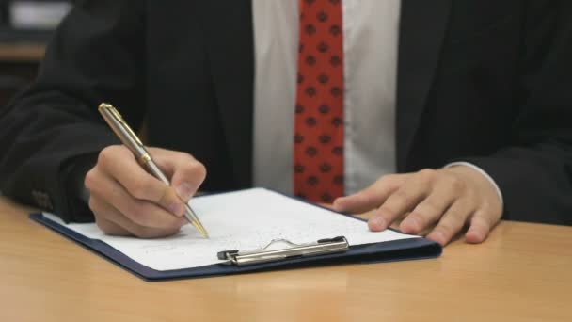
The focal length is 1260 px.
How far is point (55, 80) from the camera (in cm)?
138.3
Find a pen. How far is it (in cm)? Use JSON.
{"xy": [142, 154], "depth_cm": 104.9}
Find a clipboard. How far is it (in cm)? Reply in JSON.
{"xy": [262, 256], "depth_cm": 95.8}
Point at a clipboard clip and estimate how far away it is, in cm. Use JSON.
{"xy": [283, 251], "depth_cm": 96.4}
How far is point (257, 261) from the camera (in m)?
0.96
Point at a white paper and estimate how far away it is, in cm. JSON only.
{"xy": [239, 228], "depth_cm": 105.3}
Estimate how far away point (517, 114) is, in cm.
144.0
